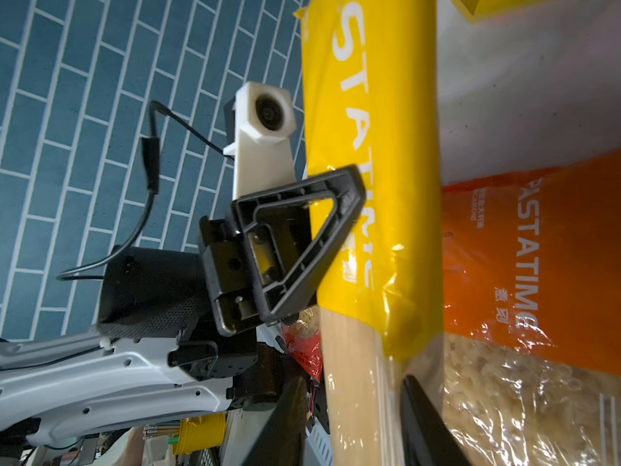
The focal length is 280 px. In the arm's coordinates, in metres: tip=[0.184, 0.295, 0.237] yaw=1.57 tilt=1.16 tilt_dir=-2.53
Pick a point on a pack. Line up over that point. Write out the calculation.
Pack: at (373, 103)
Spot straight below the gripper: (373, 386)
Error right in the picture ≈ 0.035 m
Error up in the picture ≈ 0.084 m
Picture right, in the arm's axes = (cos(yaw), sin(yaw)) = (cos(1.57), sin(1.57)) = (0.001, 1.000)
Picture up, in the arm's axes = (-sin(yaw), cos(yaw)) = (-1.000, 0.001)
Move = error right * picture right + error up * picture up = 0.035 * (0.001, 1.000) + 0.084 * (-1.000, 0.001) = (-0.084, 0.035) m
Target = tip + move = (0.184, 0.295) + (-0.084, 0.035) = (0.100, 0.330) m
Length of the move = sqrt((-0.084)^2 + 0.035^2) = 0.091 m
Lined up already (within 0.02 m)? 0.091 >= 0.02, so no
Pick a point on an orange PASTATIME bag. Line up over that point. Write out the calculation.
Orange PASTATIME bag: at (564, 252)
Spot straight below the gripper: (373, 386)
Error right in the picture ≈ 0.029 m
Error up in the picture ≈ 0.073 m
Picture right, in the arm's axes = (cos(yaw), sin(yaw)) = (cos(1.57), sin(1.57)) = (0.001, 1.000)
Picture up, in the arm's axes = (-sin(yaw), cos(yaw)) = (-1.000, 0.001)
Move = error right * picture right + error up * picture up = 0.029 * (0.001, 1.000) + 0.073 * (-1.000, 0.001) = (-0.073, 0.029) m
Target = tip + move = (0.184, 0.295) + (-0.073, 0.029) = (0.111, 0.324) m
Length of the move = sqrt((-0.073)^2 + 0.029^2) = 0.079 m
Lined up already (within 0.02 m)? 0.079 >= 0.02, so no
